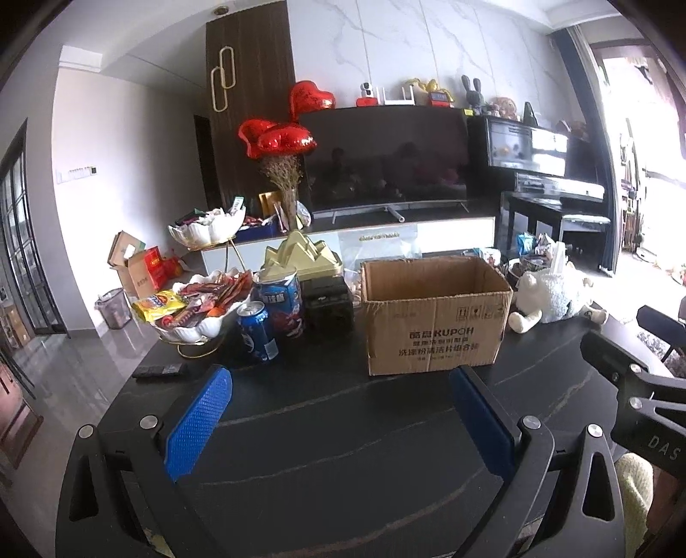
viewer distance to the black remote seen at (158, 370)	46 cm
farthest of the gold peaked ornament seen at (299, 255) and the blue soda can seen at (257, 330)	the gold peaked ornament
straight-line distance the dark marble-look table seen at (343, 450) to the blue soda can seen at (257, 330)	25 cm
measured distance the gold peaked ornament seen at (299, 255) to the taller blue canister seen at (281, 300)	15 cm
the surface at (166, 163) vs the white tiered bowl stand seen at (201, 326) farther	the surface at (166, 163)
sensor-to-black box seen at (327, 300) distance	56 cm
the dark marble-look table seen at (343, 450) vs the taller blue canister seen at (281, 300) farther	the taller blue canister
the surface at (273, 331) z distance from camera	49 cm
